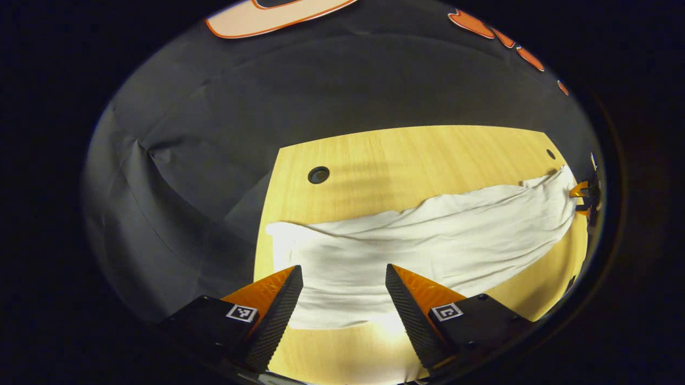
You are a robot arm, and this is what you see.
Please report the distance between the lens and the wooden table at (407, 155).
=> roughly 41.6 cm
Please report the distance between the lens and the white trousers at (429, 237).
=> roughly 28.1 cm
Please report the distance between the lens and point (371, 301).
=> roughly 23.7 cm
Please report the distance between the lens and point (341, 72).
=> roughly 28.2 cm
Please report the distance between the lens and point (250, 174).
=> roughly 52.9 cm
